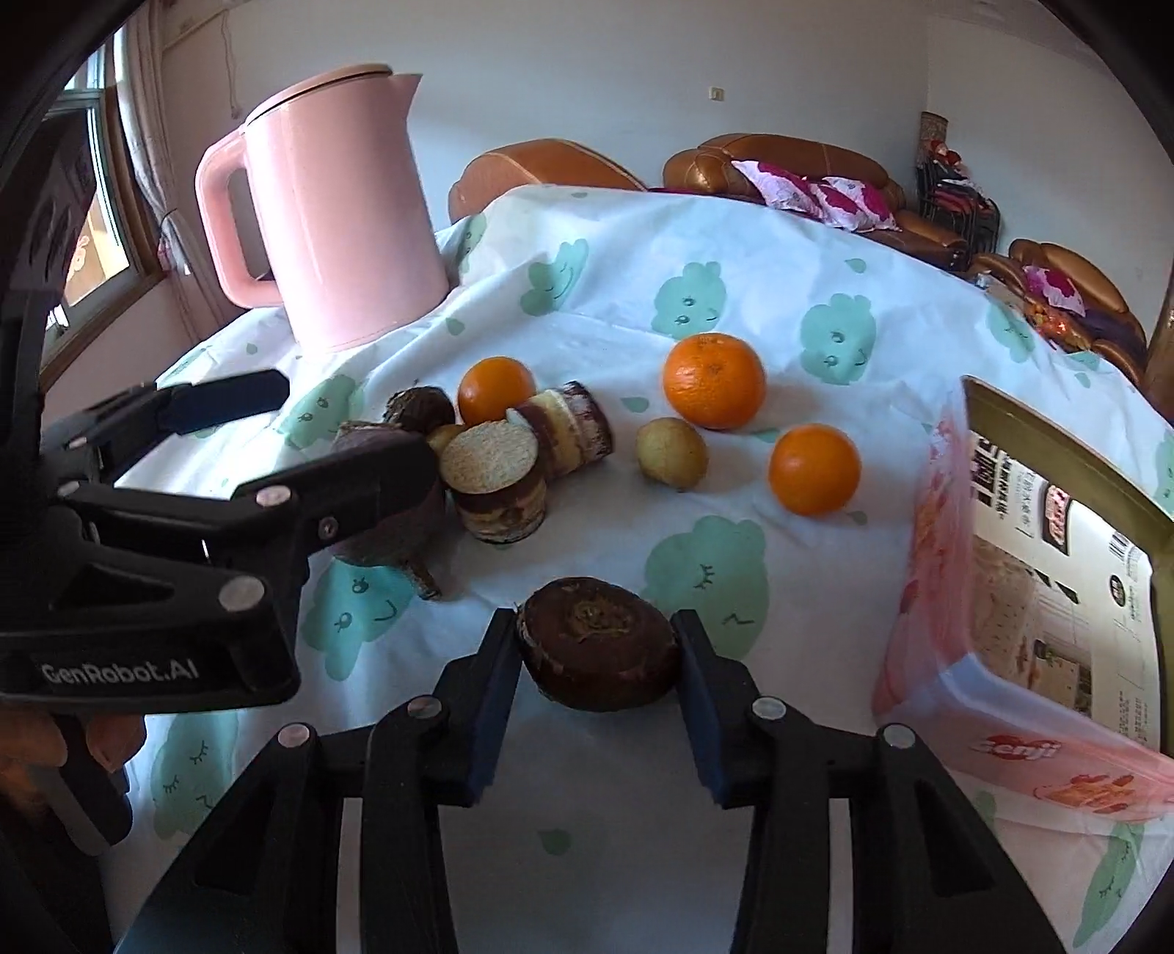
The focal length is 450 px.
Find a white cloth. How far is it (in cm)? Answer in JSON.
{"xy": [596, 842], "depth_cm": 9.2}
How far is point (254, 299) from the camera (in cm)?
27.2
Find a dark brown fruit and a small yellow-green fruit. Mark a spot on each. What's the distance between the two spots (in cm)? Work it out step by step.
Dark brown fruit: at (596, 647), depth ≈ 9.9 cm
Small yellow-green fruit: at (670, 448), depth ≈ 16.1 cm
Difference in the image plane ≈ 5.9 cm
Depth difference = 16.1 - 9.9 = 6.2 cm
Distance = √(difference in the image plane² + depth difference²) = √(5.9² + 6.2²) = 8.6 cm
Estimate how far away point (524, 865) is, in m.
0.088
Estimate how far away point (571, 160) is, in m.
0.965
